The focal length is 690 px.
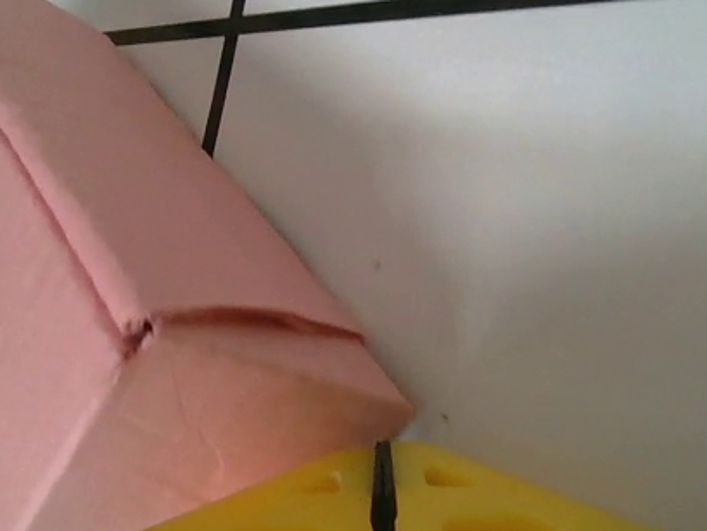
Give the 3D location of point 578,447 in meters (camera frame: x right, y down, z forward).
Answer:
(0.028, 0.023, 0.086)

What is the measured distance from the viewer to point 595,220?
0.289 ft

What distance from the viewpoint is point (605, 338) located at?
3.37 inches

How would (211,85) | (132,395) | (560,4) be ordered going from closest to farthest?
(132,395)
(560,4)
(211,85)

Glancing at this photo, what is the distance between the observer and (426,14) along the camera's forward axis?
10.8cm

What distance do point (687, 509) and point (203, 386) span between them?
57mm

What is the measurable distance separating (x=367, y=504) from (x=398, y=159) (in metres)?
0.055

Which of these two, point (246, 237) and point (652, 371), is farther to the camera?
point (246, 237)

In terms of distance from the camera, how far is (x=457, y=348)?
97mm

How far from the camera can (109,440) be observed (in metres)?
0.076

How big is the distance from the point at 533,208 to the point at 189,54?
85mm

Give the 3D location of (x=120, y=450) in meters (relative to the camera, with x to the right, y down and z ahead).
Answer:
(-0.026, 0.020, 0.077)

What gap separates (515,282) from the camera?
0.093m

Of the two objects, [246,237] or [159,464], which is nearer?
[159,464]

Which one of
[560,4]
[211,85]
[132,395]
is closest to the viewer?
[132,395]

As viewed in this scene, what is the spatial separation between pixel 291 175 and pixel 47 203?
0.152ft

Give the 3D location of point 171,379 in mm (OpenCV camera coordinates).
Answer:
(-19, 12, 75)

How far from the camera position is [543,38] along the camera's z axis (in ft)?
0.313

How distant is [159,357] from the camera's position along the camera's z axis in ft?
0.237

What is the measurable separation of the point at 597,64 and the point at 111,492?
0.081 meters

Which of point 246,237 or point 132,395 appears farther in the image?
point 246,237

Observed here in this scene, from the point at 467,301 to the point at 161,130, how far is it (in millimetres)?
65

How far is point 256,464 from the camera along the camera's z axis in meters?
0.088
